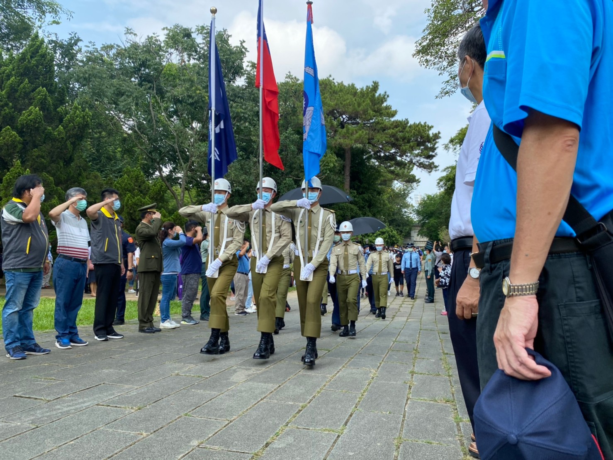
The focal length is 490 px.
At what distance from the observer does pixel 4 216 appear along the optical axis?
5.89 metres

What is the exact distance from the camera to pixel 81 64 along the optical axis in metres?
33.5

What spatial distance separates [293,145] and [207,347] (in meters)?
24.3

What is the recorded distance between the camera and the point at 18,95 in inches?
805

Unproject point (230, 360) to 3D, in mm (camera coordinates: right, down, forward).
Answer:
(-901, 1557, 5773)

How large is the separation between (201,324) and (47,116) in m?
16.4

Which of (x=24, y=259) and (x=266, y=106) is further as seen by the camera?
(x=266, y=106)

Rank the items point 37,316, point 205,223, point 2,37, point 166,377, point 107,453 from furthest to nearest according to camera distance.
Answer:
point 2,37 → point 37,316 → point 205,223 → point 166,377 → point 107,453

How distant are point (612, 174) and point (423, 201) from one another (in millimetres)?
78029

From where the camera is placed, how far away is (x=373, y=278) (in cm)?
1296

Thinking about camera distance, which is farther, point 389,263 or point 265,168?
point 265,168

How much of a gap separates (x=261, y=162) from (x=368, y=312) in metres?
7.75

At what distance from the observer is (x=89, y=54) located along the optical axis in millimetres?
33031

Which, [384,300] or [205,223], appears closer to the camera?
[205,223]

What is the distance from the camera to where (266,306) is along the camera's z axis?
5.91 meters

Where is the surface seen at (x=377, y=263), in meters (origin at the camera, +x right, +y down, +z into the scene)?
(1.91, 0.90, 13.13)

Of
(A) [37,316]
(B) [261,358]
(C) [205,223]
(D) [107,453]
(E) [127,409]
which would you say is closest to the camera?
(D) [107,453]

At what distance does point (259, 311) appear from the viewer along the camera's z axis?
5957 mm

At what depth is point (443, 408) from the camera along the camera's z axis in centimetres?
393

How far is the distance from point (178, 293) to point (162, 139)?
17.4 metres

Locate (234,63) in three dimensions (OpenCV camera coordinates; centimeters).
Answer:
(-417, -968, 2827)

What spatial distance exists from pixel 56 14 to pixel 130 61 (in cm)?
831

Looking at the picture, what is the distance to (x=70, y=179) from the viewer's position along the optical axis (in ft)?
68.8
